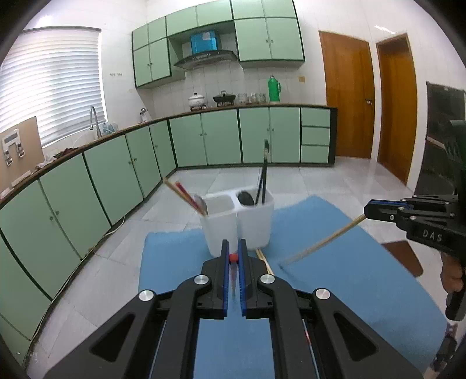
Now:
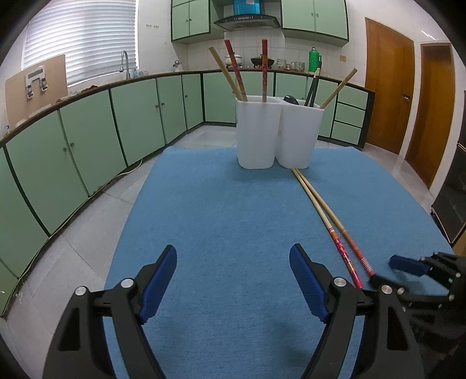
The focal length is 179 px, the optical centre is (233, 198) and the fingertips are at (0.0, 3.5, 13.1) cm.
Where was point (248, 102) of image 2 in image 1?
[208, 215]
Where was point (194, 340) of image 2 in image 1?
out of view
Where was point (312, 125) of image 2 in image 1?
[265, 216]
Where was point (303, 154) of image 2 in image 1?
[261, 238]
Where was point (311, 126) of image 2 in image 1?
[264, 217]
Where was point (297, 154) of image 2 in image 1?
[256, 239]
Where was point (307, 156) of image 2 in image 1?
[266, 235]
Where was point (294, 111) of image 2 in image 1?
[248, 213]
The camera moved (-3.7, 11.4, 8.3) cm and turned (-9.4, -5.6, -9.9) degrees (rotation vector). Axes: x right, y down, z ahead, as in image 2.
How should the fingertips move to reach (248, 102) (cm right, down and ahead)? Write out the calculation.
Same point in image 1: (208, 215)
Lens distortion: too large to triangulate
Depth by eye ≈ 23.1 cm
Right of the camera ≈ 2.2 cm
Down from the camera ≈ -13.8 cm
From the fingertips = (right, down, depth) - fingertips = (2.2, -13.8, 23.1) - (0.0, 3.5, 13.1) = (2.2, -17.3, 10.0) cm
Between the fingers? no
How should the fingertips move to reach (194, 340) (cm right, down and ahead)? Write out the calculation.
Same point in image 1: out of view, so can't triangulate
Depth by eye ≈ 11.1 cm
Right of the camera ≈ -3.2 cm
Down from the camera ≈ 11.7 cm
From the fingertips = (right, down, depth) - fingertips = (-3.2, 11.7, 11.1) - (0.0, 3.5, 13.1) = (-3.2, 8.2, -2.0) cm
Between the fingers? no
